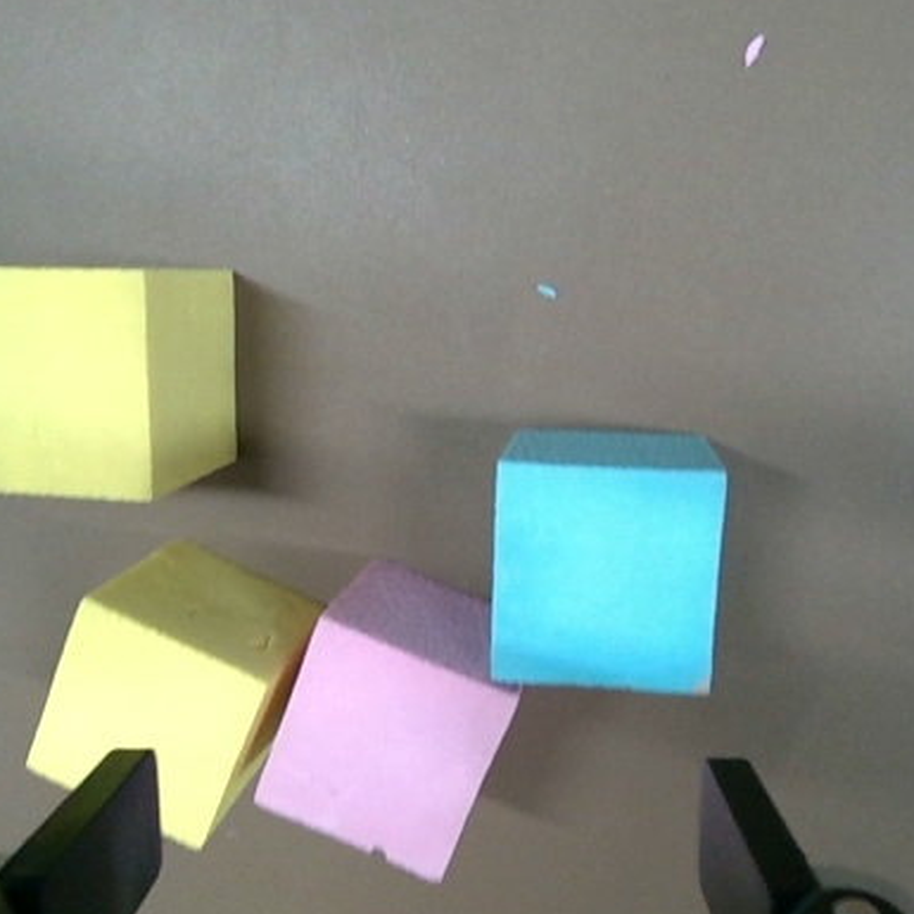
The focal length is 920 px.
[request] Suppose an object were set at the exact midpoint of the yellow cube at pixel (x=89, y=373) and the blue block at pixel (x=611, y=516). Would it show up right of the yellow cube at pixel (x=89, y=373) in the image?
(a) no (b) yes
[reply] (b)
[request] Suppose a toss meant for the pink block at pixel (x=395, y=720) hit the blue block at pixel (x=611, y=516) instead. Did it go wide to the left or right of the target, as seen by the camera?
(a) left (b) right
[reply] (b)
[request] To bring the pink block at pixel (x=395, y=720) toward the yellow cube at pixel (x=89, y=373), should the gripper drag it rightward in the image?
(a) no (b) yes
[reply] (a)
